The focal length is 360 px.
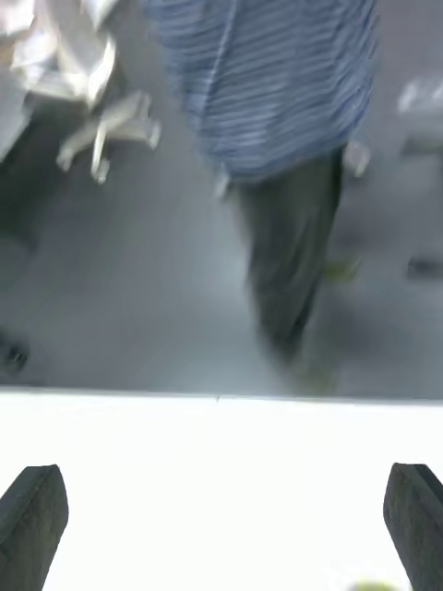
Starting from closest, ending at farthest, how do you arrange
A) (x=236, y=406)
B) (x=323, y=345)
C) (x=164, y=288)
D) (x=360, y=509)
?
1. (x=360, y=509)
2. (x=236, y=406)
3. (x=323, y=345)
4. (x=164, y=288)

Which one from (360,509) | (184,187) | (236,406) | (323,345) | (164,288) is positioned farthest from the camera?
(184,187)

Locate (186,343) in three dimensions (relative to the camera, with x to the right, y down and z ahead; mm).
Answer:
(-117, 182, 1428)

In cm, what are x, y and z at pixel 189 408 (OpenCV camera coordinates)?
(-3.9, 16.3, 52.7)

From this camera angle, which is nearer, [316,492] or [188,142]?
[316,492]

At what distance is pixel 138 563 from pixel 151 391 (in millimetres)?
939

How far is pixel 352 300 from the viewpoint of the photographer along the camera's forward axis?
1338mm

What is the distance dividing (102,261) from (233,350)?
0.841 metres

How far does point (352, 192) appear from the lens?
1.594 m

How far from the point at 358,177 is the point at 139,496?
1.583 metres

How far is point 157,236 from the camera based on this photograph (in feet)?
5.793

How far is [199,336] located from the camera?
142.7 centimetres

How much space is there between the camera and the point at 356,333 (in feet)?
4.170

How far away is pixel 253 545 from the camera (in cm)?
41.9

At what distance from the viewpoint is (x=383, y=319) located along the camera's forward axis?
126.9 centimetres

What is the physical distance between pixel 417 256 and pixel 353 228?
272mm

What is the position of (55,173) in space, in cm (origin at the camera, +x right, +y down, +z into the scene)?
(-103.2, -79.3, 231.2)

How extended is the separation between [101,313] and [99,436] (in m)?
1.135

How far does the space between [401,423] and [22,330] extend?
66.95 inches

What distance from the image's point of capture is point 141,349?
1.468m

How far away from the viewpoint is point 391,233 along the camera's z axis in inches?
56.48

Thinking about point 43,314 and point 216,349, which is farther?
point 43,314

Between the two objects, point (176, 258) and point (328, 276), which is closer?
point (328, 276)
